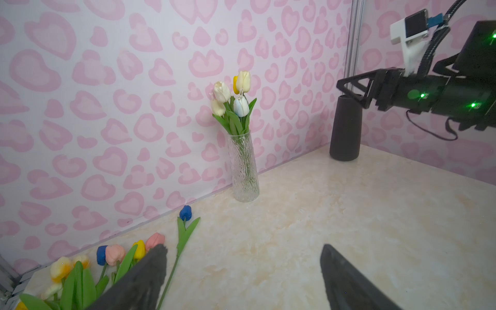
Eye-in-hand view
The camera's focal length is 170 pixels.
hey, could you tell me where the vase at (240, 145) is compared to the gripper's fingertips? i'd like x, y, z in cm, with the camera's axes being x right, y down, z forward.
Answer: (-0.2, -7.3, 37.2)
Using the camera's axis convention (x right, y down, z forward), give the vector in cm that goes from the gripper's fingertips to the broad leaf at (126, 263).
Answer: (-23.7, 15.9, 26.4)
